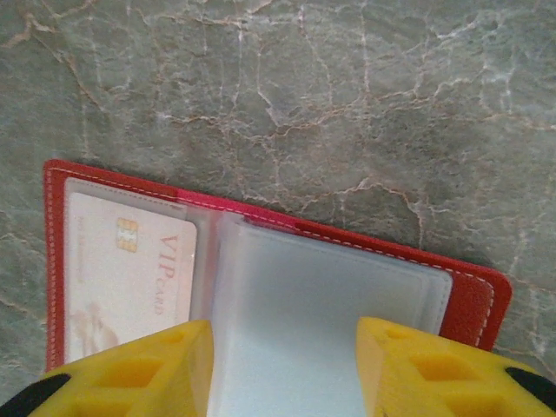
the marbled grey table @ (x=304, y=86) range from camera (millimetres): 97
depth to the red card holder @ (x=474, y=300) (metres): 0.09
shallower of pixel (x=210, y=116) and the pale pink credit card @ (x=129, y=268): pixel (x=210, y=116)
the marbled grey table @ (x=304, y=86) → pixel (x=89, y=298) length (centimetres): 12
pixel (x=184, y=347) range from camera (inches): 3
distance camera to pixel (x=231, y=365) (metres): 0.12
